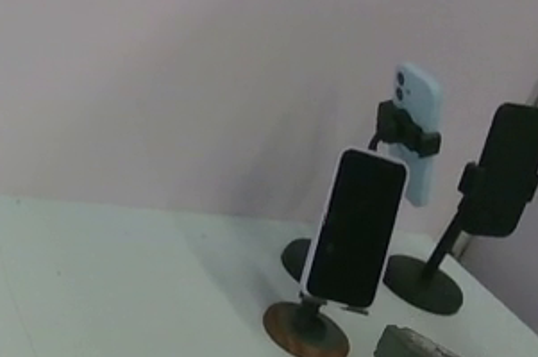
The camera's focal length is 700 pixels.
If this photo were rotated 180 degrees, which side would the dark phone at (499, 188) be on, right or left? -> Left.
Which border of the frame, left or right, lies nearest the dark phone? -> Right.
